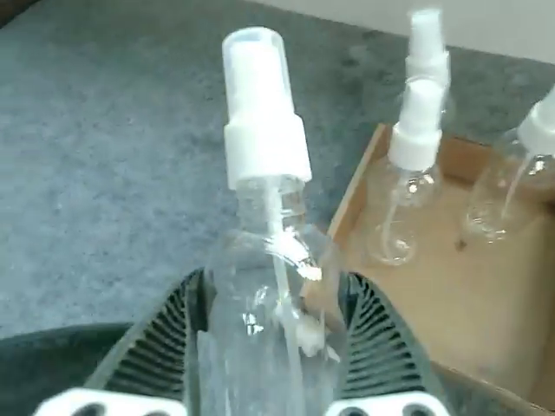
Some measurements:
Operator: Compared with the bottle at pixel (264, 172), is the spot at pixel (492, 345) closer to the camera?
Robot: Nope.
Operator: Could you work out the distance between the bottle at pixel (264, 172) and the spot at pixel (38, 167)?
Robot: 37.1 cm.
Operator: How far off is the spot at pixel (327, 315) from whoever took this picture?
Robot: 10.6 cm.
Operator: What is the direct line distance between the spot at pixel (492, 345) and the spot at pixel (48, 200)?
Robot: 38.0 cm.
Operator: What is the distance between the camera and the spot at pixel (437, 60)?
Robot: 21.1 cm.
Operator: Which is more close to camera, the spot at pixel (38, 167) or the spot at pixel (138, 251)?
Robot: The spot at pixel (138, 251).
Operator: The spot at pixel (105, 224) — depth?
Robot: 34.0 cm.
